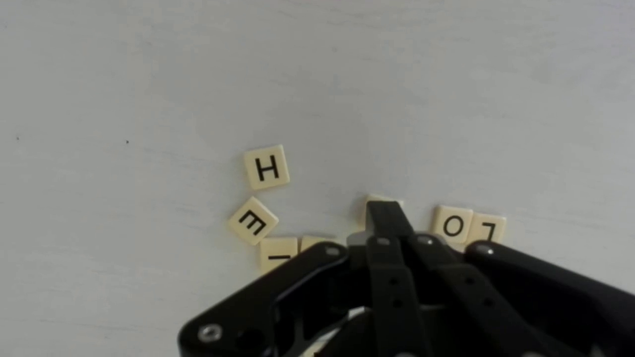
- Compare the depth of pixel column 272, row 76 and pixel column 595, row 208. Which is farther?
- My answer is pixel column 595, row 208.
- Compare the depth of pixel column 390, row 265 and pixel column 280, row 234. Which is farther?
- My answer is pixel column 280, row 234.
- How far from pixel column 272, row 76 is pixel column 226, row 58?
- 2.1 centimeters or so.
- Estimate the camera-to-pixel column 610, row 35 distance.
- 17.6 centimeters or so.
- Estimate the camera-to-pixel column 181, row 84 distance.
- Pixel column 181, row 84 sits about 16.3 centimeters away.
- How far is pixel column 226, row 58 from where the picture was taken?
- The camera is 16.2 centimeters from pixel column 226, row 58.
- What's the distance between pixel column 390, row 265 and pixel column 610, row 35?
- I get 16.8 centimeters.
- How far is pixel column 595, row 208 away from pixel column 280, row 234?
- They're about 17.1 centimeters apart.
